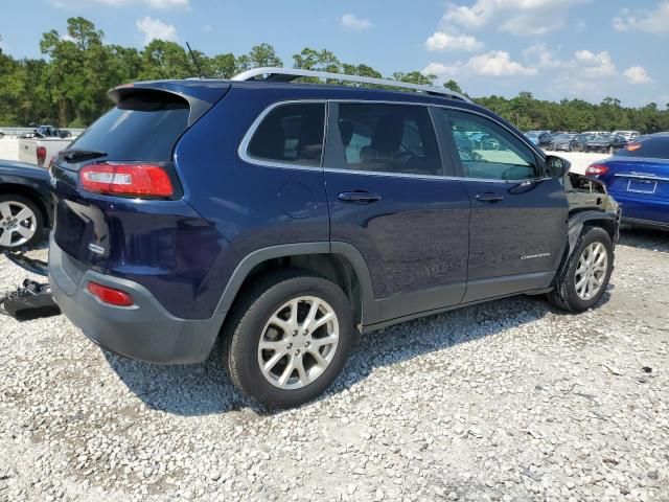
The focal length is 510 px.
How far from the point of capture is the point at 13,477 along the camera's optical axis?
240 centimetres

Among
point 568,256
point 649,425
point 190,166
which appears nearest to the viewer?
point 190,166

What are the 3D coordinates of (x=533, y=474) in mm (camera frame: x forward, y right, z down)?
(2557, 994, 1114)

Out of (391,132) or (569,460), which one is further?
(391,132)

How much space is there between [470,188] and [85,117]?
6670 centimetres

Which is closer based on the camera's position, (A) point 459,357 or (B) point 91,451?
(B) point 91,451

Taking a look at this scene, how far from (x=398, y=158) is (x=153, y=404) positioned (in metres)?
2.13

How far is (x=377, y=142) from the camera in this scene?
10.6 feet

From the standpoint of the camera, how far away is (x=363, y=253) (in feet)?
9.98

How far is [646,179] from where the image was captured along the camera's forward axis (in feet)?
22.6

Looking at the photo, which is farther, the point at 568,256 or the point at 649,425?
the point at 568,256

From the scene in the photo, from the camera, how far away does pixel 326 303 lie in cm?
298

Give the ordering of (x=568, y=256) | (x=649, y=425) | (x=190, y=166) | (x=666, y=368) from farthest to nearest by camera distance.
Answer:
(x=568, y=256), (x=666, y=368), (x=649, y=425), (x=190, y=166)

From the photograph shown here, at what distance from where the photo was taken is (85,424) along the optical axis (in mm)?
2822

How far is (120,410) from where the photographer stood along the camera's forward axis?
9.72 ft

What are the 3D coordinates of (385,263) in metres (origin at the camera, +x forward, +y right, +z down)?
(3.17, 0.31, 0.07)

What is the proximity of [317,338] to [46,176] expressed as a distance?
14.9 feet

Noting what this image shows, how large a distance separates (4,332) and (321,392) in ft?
8.17

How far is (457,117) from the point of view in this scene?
12.0 ft

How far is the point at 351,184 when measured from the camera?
2.97 m

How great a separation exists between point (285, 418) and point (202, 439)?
0.48 metres

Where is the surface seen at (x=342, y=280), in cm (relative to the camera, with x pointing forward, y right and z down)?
(319, 5, 19)

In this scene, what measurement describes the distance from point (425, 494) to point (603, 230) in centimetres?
330
